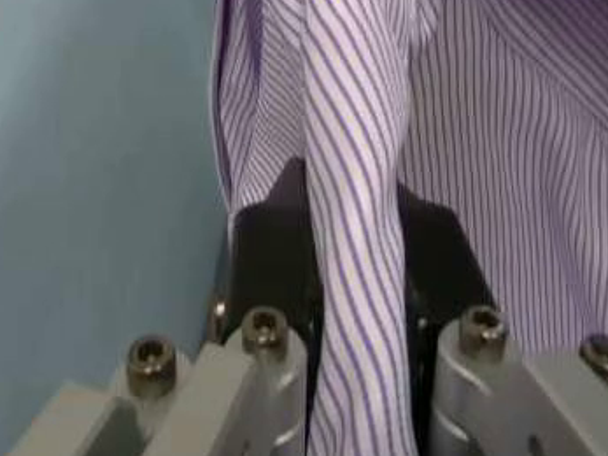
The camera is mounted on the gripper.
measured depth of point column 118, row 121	623mm.
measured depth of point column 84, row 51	590mm.
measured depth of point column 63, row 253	543mm.
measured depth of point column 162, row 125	699mm.
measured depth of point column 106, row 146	604mm.
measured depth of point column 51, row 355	528mm.
